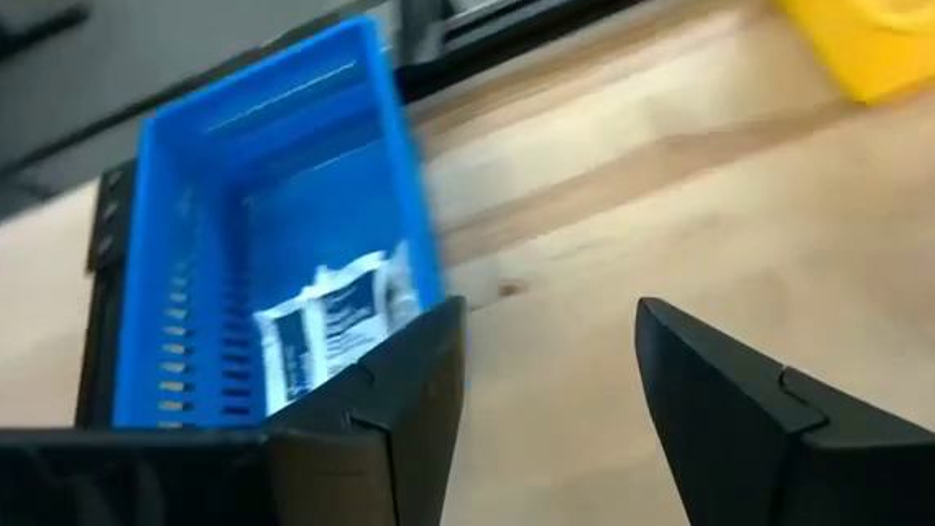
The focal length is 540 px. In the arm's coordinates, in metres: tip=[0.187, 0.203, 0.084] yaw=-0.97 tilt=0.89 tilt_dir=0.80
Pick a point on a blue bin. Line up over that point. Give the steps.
Blue bin: pixel (262, 263)
Spot straight below the gripper: (588, 407)
Offset right in the picture ≈ -0.137 m
Offset up in the picture ≈ 0.067 m
Picture right, in the arm's axes = (cos(yaw), sin(yaw)) = (cos(-0.97), sin(-0.97)) = (0.565, -0.825)
Picture up, in the arm's axes = (-sin(yaw), cos(yaw)) = (0.825, 0.565)
Move = offset right × picture right + offset up × picture up = -0.137 × (0.565, -0.825) + 0.067 × (0.825, 0.565) = (-0.022, 0.151) m
New position = tip + move = (0.187, 0.203) + (-0.022, 0.151) = (0.165, 0.354) m
Distance to move = √((-0.022)² + 0.151²) = 0.153 m
Lined up before the move (within 0.02 m)? 0.153 ≥ 0.02, so no
